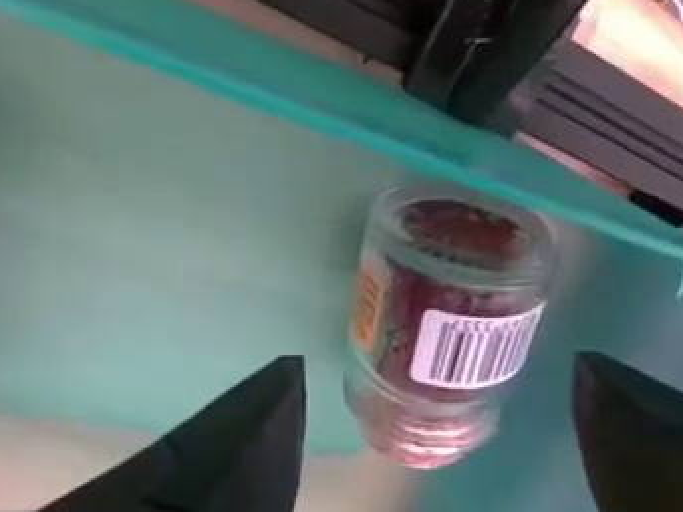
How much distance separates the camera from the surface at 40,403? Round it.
About 16 centimetres
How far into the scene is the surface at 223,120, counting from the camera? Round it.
About 13 centimetres
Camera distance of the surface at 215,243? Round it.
About 15 centimetres
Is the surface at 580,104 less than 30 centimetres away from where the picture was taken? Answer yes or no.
Yes
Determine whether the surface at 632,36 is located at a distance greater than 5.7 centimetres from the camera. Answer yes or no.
Yes
